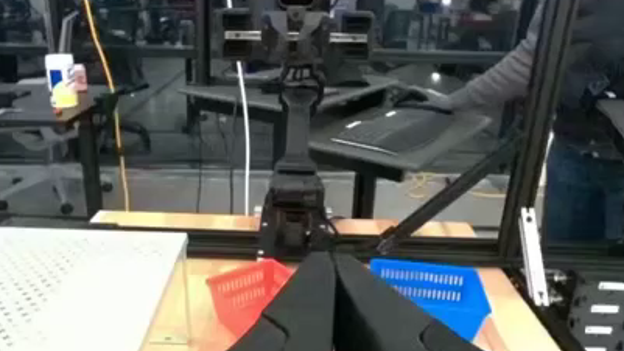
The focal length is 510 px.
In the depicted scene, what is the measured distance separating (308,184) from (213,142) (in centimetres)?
262.3

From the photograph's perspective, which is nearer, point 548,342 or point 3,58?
point 548,342

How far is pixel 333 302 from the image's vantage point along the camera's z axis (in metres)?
0.081

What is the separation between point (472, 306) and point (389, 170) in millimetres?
269

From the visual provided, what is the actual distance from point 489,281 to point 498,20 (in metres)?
2.748

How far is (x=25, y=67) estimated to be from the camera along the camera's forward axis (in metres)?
3.156

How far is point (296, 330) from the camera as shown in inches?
2.76

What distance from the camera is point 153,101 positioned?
321.2cm

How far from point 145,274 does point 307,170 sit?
34.9 cm

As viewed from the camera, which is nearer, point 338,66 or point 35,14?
point 338,66

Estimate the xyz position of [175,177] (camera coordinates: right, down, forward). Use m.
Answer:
(-0.874, 0.015, 3.159)

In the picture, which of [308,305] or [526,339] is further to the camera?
[526,339]

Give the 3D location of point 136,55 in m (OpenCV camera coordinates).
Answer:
(-1.110, -0.759, 3.118)

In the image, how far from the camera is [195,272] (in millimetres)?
763

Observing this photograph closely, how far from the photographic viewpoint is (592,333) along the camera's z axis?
72.0 centimetres

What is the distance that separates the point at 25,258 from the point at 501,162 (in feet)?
2.094

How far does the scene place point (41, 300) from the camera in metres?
0.455

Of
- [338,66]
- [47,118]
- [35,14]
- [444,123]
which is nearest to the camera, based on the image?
[338,66]

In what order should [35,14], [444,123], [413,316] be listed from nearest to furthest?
[413,316] → [444,123] → [35,14]

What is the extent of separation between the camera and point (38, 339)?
1.344 feet

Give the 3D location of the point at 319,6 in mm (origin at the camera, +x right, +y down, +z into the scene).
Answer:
(8, -194, 585)

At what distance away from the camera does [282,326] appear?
0.070m

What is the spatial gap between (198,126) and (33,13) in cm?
124.3
